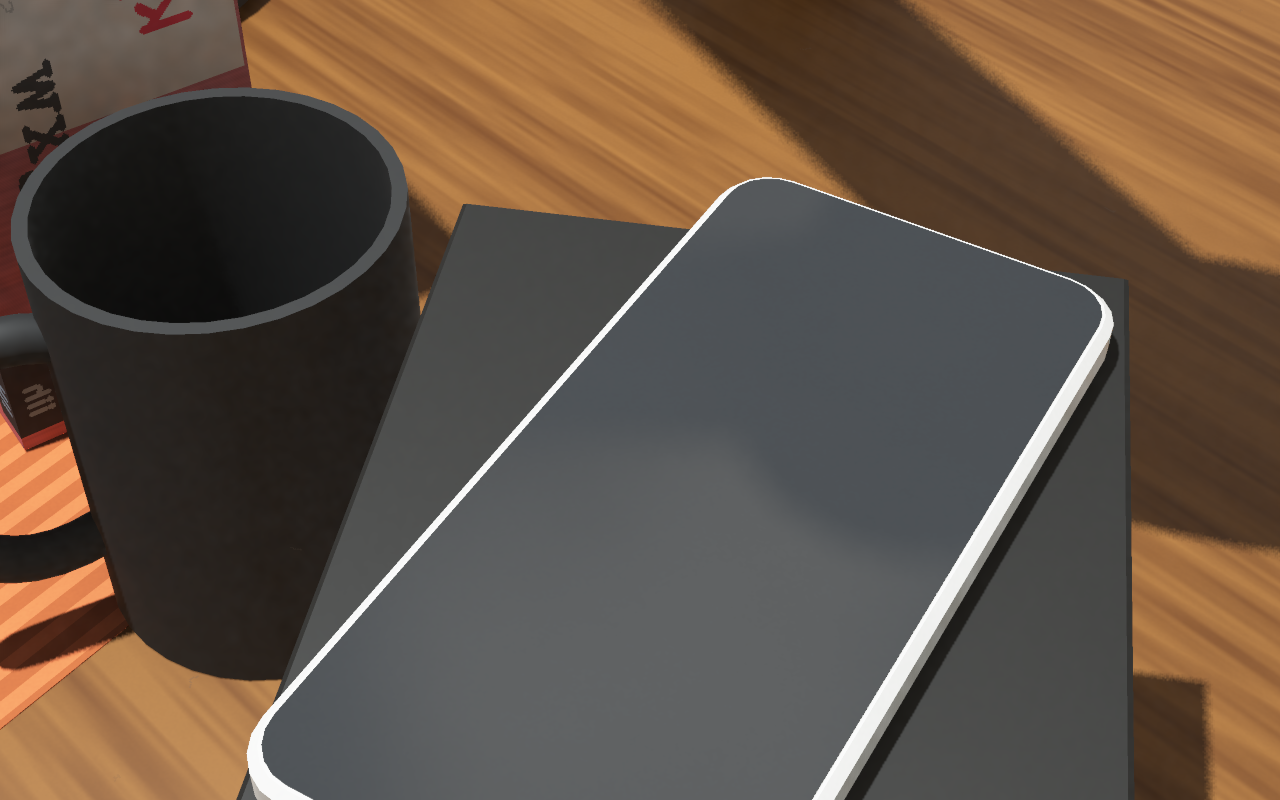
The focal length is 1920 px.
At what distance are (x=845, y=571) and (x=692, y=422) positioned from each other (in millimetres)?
35

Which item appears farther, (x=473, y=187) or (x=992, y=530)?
(x=473, y=187)

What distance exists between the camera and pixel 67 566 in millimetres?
400

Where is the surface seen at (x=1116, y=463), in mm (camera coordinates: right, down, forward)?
(72, 10, 291)

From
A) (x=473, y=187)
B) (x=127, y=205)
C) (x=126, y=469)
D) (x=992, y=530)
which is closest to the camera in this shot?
(x=992, y=530)

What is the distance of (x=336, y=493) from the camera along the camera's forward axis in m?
0.378

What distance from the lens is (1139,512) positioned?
444mm

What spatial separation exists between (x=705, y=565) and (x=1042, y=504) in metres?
0.055

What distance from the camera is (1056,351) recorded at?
0.297 metres

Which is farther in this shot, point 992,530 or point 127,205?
point 127,205

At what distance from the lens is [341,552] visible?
27.8 cm

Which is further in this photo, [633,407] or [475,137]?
[475,137]

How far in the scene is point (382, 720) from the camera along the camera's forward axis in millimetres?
247

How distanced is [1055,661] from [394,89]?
348 millimetres

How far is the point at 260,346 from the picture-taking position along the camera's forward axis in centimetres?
34.4

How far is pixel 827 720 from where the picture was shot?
9.74 inches

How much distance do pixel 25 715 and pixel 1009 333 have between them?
226 millimetres

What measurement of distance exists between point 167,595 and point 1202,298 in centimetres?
27.2

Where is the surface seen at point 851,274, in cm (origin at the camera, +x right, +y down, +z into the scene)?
(3.4, -2.0, 31.0)

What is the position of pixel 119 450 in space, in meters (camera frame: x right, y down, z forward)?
(-0.099, 0.010, 0.365)

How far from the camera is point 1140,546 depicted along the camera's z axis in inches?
17.20

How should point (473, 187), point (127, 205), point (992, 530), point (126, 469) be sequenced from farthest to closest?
point (473, 187)
point (127, 205)
point (126, 469)
point (992, 530)
